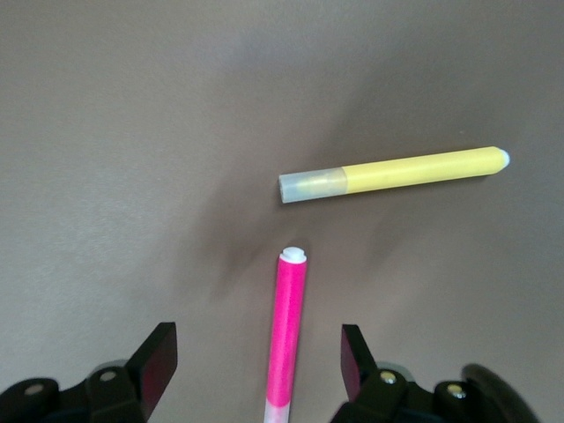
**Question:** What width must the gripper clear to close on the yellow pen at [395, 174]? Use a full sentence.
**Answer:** A grasp on the yellow pen at [395, 174] requires a jaw opening of about 1.5 centimetres.

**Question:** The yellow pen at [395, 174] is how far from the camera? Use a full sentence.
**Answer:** The distance from the camera to the yellow pen at [395, 174] comes out to 19.0 centimetres.

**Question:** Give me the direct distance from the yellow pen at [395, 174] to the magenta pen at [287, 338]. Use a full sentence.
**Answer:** The yellow pen at [395, 174] and the magenta pen at [287, 338] are 11.5 centimetres apart.

